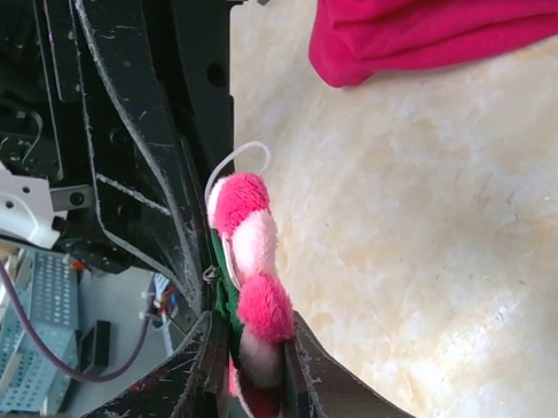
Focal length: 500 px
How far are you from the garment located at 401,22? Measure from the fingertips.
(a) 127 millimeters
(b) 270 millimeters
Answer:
(b)
